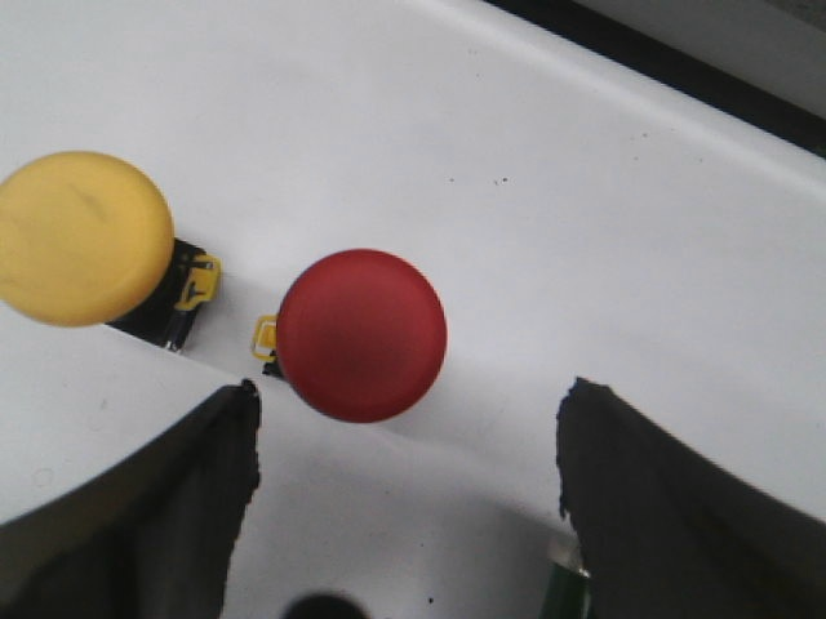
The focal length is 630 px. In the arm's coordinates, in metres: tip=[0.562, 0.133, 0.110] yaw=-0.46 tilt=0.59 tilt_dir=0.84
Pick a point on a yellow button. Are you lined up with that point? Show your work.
Yellow button: at (87, 237)
Spot straight below the gripper: (350, 442)
Offset right in the picture ≈ -0.066 m
Offset up in the picture ≈ 0.043 m
Picture right, in the arm's axes = (cos(yaw), sin(yaw)) = (cos(-0.46), sin(-0.46)) = (0.896, -0.444)
Picture up, in the arm's axes = (-sin(yaw), cos(yaw)) = (0.444, 0.896)
Move = offset right × picture right + offset up × picture up = -0.066 × (0.896, -0.444) + 0.043 × (0.444, 0.896) = (-0.040, 0.068) m
Target = tip + move = (0.562, 0.133) + (-0.040, 0.068) = (0.522, 0.201) m
Length of the move = √((-0.040)² + 0.068²) = 0.079 m
Lined up (within 0.02 m)? 0.079 ≥ 0.02, so no
